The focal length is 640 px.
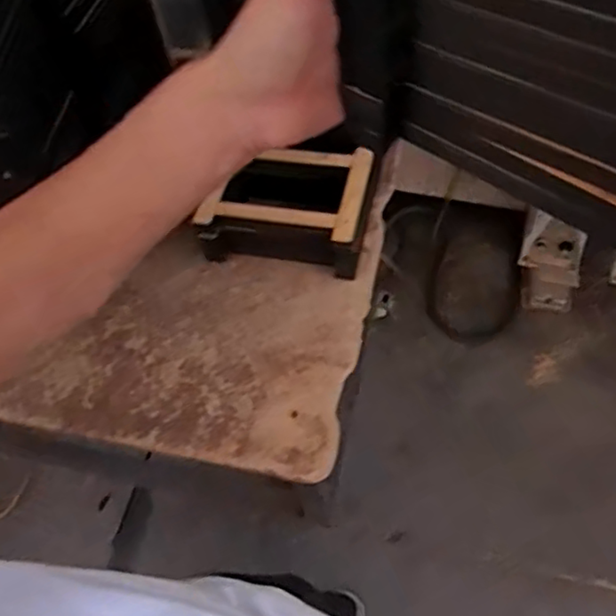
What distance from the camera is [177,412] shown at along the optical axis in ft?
3.067

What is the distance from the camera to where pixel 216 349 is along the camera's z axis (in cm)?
98.2

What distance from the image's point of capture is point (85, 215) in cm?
35.9

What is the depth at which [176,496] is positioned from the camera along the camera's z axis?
160.3cm

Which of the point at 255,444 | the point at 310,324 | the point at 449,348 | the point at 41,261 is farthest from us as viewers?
the point at 449,348

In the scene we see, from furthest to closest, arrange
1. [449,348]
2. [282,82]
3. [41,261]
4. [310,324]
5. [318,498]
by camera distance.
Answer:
[449,348], [318,498], [310,324], [41,261], [282,82]

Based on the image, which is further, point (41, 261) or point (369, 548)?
point (369, 548)

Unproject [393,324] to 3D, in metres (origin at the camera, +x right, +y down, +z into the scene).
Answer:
(0.243, 0.041, 1.821)

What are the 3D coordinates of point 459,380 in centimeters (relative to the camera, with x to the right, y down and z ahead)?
(40.2, 18.6, 171.5)

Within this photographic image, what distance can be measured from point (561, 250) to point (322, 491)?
2.815 feet

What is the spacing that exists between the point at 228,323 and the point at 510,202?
1.125m

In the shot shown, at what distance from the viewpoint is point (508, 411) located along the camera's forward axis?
1.657 m

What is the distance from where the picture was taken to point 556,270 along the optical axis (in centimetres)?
167.5

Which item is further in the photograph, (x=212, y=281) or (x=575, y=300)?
(x=575, y=300)

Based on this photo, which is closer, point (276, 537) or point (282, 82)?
point (282, 82)

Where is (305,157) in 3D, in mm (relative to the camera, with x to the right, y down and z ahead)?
(-4, -245, 1022)

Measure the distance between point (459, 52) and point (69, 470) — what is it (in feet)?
5.023

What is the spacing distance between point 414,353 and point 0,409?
1085 mm

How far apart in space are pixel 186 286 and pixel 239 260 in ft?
0.319

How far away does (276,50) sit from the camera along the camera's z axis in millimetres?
308

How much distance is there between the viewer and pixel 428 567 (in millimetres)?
1499

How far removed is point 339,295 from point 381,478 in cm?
76.7

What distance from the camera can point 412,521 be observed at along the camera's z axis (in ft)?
5.077
